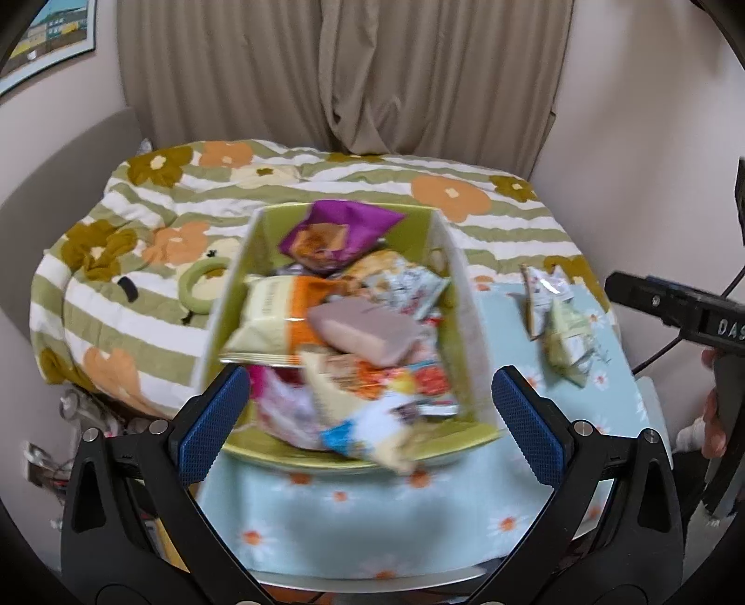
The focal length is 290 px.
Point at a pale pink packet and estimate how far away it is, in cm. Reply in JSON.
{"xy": [368, 328], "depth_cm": 25.3}
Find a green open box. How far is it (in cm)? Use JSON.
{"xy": [459, 298], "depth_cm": 32.0}
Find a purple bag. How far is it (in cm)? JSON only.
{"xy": [338, 231], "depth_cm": 32.3}
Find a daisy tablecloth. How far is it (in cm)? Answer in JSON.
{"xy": [373, 512], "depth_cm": 24.3}
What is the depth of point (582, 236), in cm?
100.5
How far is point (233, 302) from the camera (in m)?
0.29
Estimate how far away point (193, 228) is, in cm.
82.7
